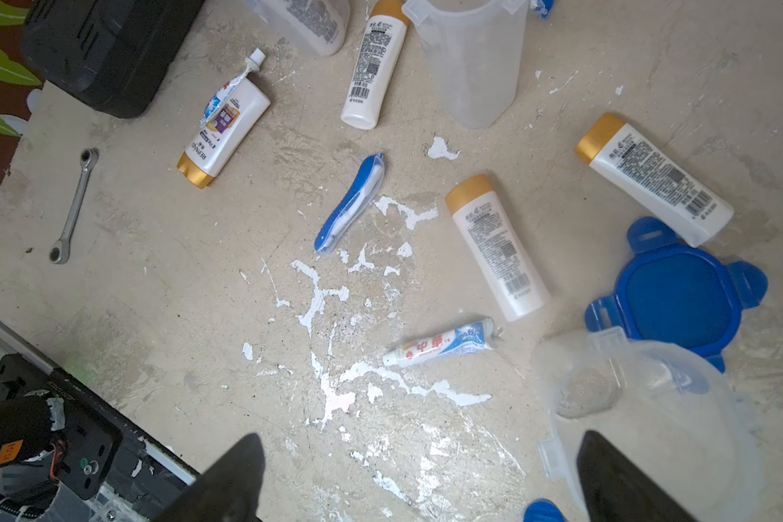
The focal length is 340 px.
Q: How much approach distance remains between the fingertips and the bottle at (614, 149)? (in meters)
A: 0.217 meters
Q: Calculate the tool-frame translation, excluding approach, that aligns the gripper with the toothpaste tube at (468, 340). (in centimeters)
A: right: 4.1 centimeters; down: 9.7 centimeters
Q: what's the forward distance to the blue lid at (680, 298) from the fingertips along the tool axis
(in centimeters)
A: 16.3 centimeters
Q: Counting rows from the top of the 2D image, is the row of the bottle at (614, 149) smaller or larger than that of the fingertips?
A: smaller
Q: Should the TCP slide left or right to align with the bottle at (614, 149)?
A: right
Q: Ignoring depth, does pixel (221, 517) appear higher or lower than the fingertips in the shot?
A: lower
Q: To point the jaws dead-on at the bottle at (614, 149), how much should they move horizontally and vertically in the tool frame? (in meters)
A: right: 0.155 meters; up: 0.043 meters
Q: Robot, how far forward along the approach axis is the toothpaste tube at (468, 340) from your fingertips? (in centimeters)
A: 16.7 centimeters
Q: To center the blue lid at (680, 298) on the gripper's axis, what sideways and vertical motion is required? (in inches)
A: right: 8.1 inches; down: 2.1 inches
